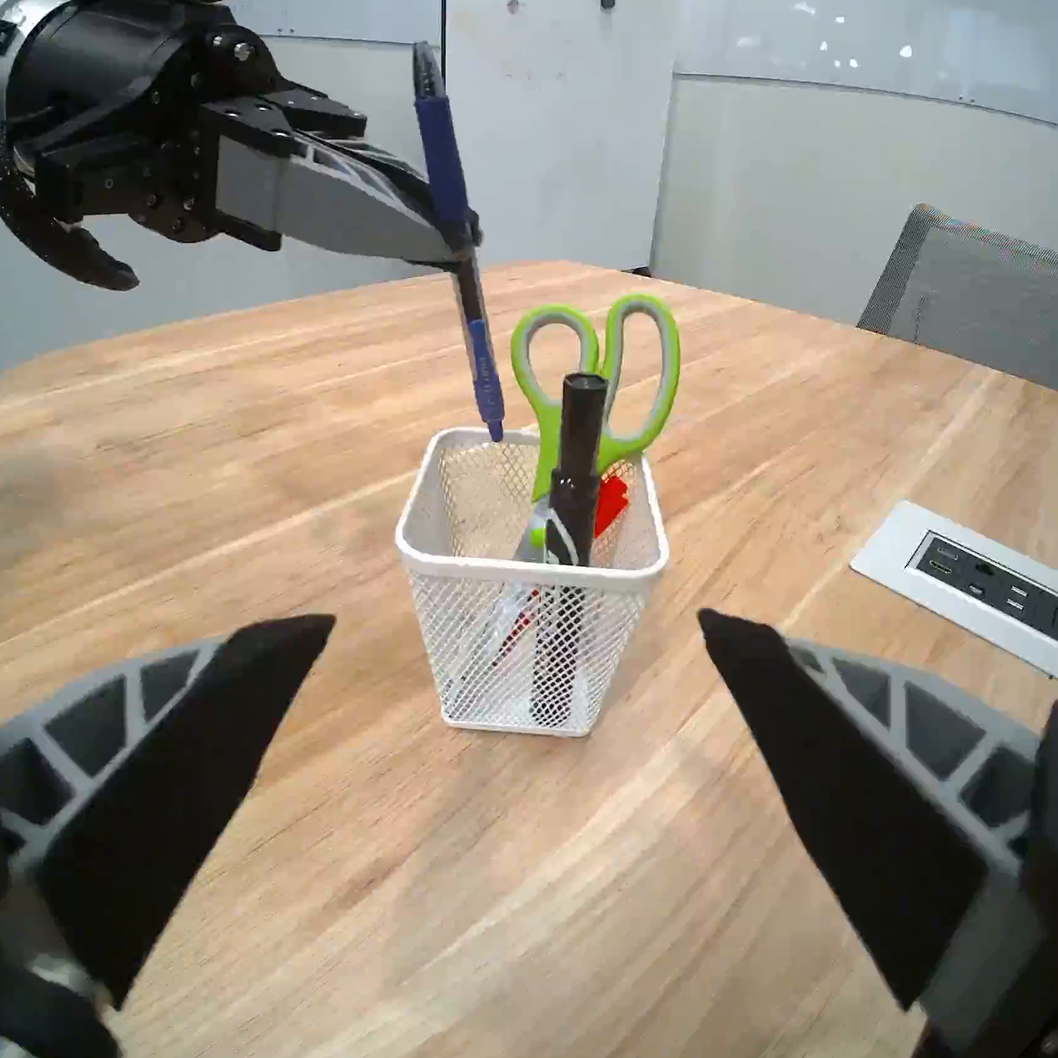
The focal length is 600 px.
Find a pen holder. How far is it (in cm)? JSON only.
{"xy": [524, 639], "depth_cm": 22.3}
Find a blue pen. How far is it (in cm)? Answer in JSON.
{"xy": [447, 180], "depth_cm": 18.2}
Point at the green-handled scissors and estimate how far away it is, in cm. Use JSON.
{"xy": [640, 305], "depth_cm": 26.6}
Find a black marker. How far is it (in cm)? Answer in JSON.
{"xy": [574, 485], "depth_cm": 21.1}
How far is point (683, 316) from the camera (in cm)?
84.5
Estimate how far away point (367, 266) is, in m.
2.180
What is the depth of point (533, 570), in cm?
19.9
